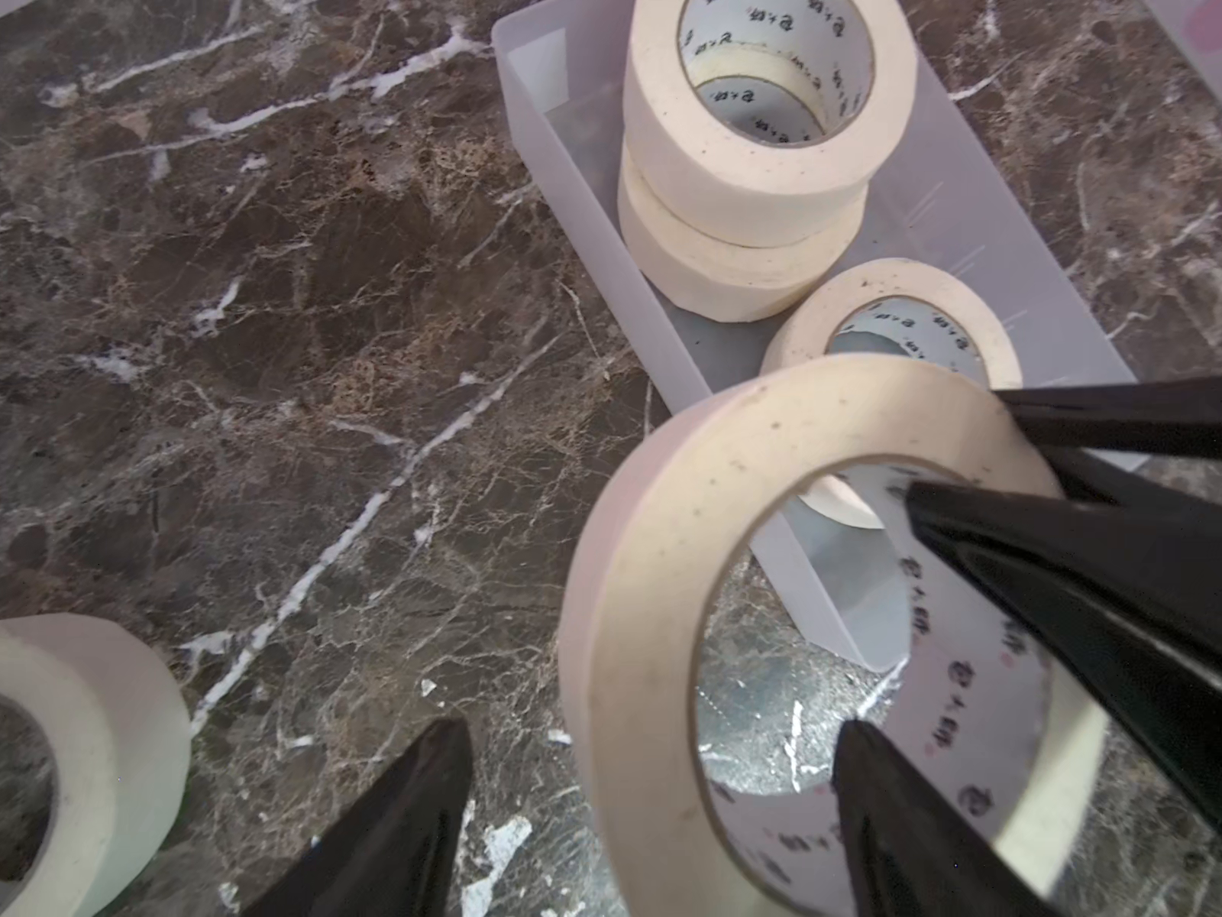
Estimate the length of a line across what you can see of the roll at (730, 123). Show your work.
Physical size ~ 11.2 cm
Edge pixels: (625, 123), (906, 123)
Apparent size = 906 - 625 = 281 px
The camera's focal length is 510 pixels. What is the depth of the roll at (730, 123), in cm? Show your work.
Depth = focal length * physical size / apparent size = 510 * 11.2 / 281 = 20.3 cm
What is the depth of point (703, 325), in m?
0.261
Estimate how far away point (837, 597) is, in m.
0.253
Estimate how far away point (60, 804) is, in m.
0.176
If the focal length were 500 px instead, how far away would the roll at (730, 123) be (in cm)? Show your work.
Depth = focal length * physical size / apparent size = 500 * 11.2 / 281 = 19.9 cm
